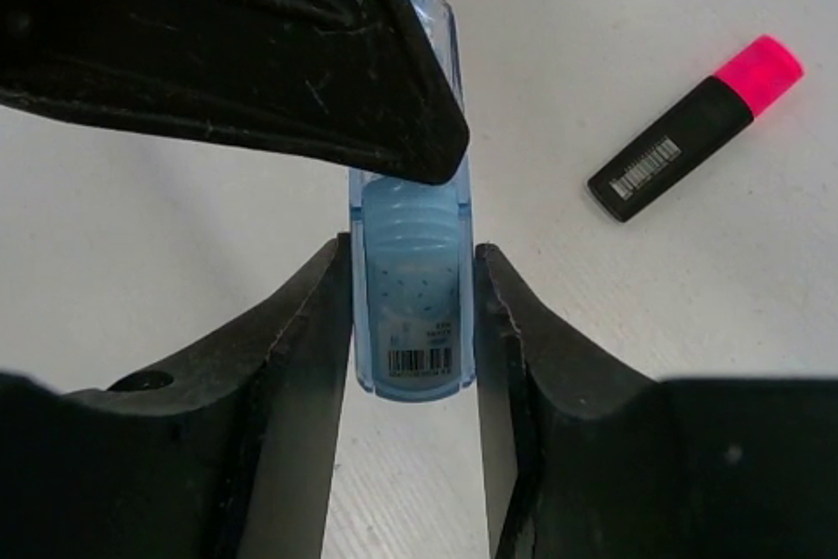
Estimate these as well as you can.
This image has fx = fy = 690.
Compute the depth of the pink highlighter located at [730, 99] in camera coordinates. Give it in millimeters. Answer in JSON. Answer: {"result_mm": 293}
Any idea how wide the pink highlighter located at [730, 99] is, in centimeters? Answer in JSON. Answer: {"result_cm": 2.5}
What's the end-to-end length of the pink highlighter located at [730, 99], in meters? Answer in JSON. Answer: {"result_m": 0.107}
